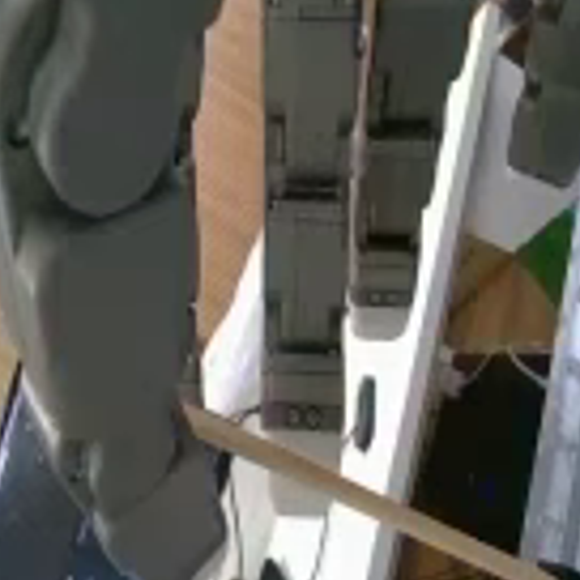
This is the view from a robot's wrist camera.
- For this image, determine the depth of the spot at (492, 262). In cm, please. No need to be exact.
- ~190 cm
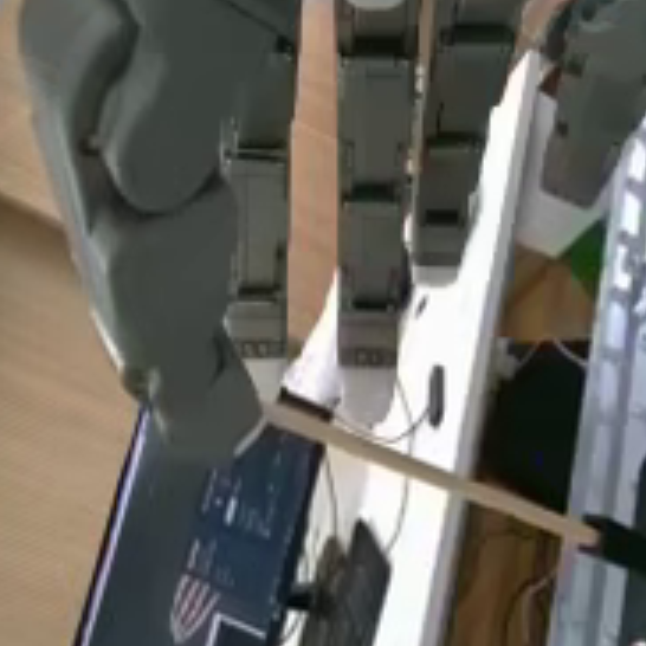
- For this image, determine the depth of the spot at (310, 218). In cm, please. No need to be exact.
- ~251 cm
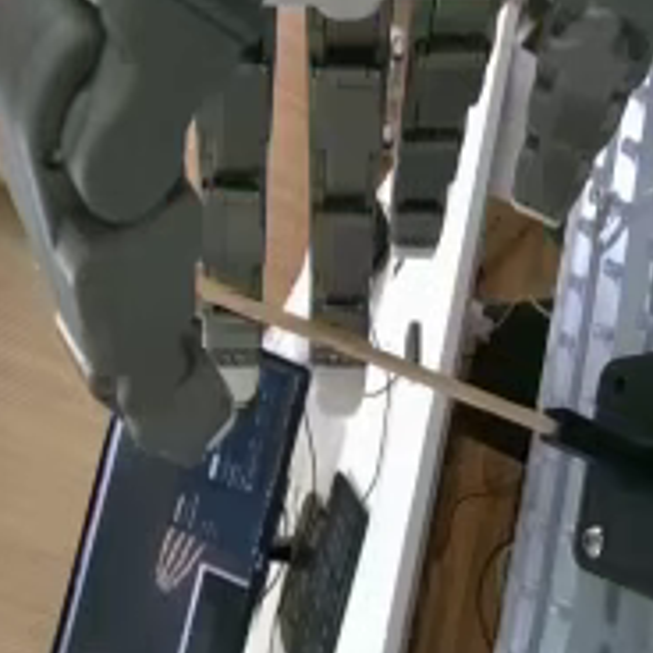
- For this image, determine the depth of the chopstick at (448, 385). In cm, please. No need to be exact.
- ~18 cm
